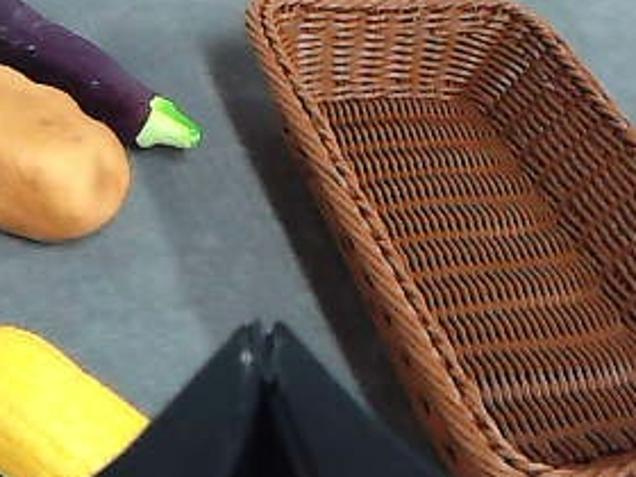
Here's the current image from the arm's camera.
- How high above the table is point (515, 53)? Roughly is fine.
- Its height is 0.04 metres.
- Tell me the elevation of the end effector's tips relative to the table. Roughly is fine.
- I'd estimate 0.24 metres.
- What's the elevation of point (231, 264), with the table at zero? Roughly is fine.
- It's 0.00 metres up.
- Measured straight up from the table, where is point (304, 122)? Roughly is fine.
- It's 0.06 metres up.
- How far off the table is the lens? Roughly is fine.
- It's 0.34 metres up.
